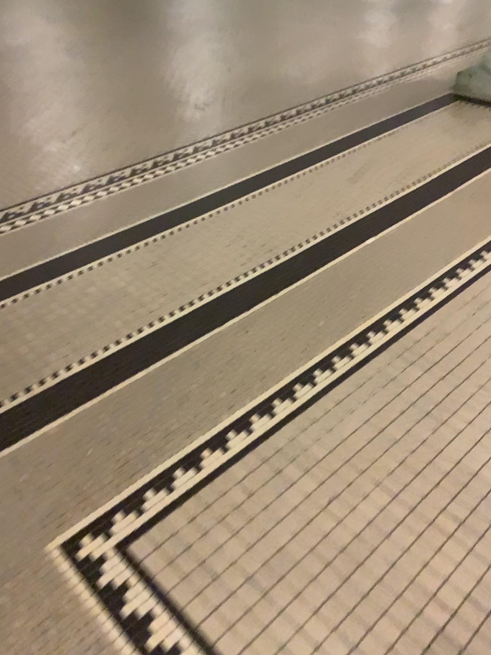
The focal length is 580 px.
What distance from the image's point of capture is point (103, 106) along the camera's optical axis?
3.56m

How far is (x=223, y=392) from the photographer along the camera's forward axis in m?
1.53

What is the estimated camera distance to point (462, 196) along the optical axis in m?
2.42

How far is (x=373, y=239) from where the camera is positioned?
2158mm

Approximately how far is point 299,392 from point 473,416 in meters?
0.43

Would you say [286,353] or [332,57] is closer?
[286,353]

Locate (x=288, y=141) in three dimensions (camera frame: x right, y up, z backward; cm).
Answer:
(22, 96, -298)

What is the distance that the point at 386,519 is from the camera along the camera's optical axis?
3.99 ft

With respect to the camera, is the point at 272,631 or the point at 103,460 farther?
the point at 103,460

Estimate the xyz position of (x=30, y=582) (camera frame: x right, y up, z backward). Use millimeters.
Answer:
(-419, -497, -1137)

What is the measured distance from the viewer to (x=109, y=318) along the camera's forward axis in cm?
181

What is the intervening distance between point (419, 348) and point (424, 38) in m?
3.64

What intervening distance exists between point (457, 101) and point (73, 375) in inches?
116

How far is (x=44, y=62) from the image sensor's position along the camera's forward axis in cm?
445

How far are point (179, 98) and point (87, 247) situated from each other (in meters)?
1.89

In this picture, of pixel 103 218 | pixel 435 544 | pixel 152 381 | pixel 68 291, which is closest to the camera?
pixel 435 544

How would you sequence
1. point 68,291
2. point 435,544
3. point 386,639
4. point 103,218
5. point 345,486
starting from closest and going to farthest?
1. point 386,639
2. point 435,544
3. point 345,486
4. point 68,291
5. point 103,218

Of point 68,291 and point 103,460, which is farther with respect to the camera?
point 68,291

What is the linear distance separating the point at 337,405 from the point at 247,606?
56 cm

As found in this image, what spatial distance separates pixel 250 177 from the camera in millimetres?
2627

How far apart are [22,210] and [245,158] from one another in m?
1.07

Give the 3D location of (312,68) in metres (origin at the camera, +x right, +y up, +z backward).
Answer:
(0.48, 1.84, -4.08)

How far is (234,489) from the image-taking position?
1.29 meters
